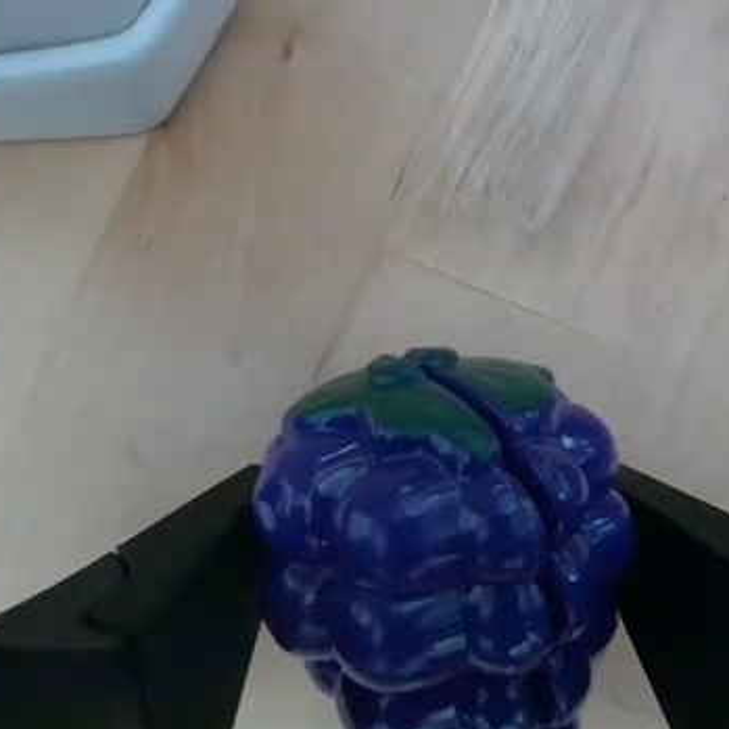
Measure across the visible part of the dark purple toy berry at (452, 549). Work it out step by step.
True size ≈ 4.5 cm
Opposite edges: (266, 549), (631, 549)
Apparent size = 631 - 266 = 365 px
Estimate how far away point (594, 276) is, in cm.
11.9
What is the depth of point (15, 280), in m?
0.122
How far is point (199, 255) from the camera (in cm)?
12.1
